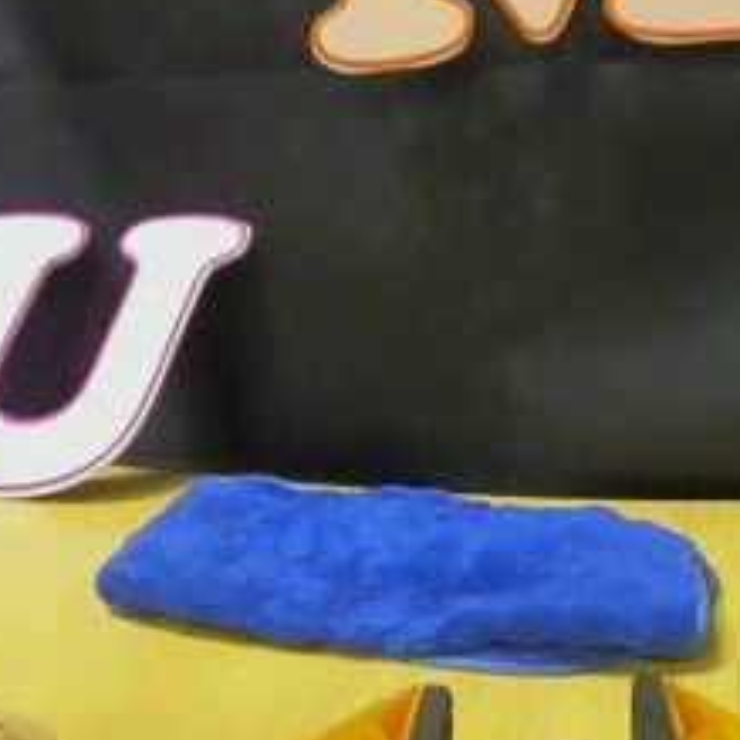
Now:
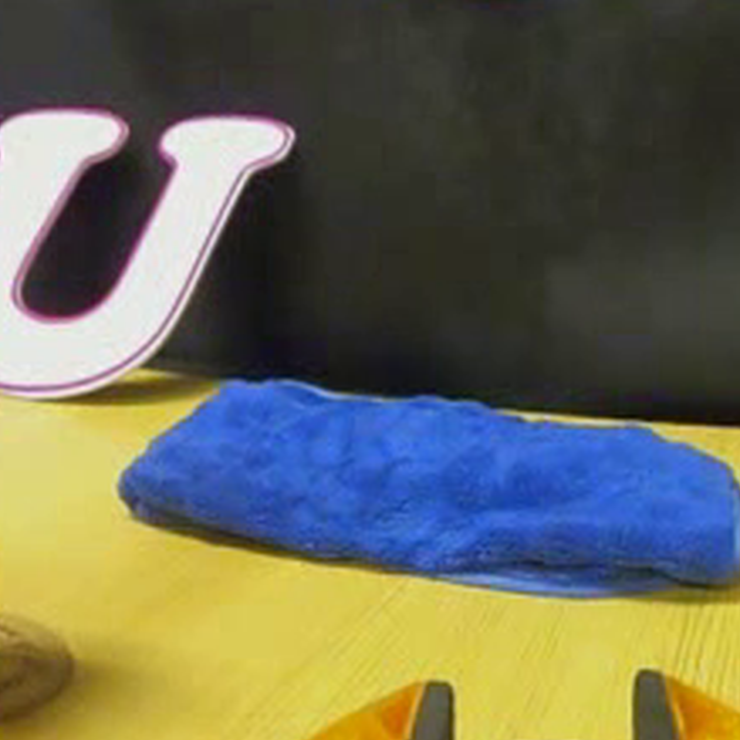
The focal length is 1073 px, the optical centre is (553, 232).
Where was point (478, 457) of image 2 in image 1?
[444, 545]
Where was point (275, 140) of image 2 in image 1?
[233, 237]
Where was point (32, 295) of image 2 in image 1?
[2, 396]
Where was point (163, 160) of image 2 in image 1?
[124, 260]
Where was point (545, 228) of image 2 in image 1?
[502, 312]
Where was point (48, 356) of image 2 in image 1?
[21, 455]
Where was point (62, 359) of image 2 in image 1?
[35, 458]
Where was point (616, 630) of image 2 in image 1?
[587, 707]
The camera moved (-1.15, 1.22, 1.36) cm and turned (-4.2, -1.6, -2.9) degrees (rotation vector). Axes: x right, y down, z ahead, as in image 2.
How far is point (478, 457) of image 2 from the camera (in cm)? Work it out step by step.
Match in image 1: (444, 545)
Lens distortion: too large to triangulate
Depth ≈ 57.5 cm
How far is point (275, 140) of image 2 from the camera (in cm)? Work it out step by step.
Match in image 1: (233, 237)
Lens distortion: too large to triangulate
Depth ≈ 84.6 cm
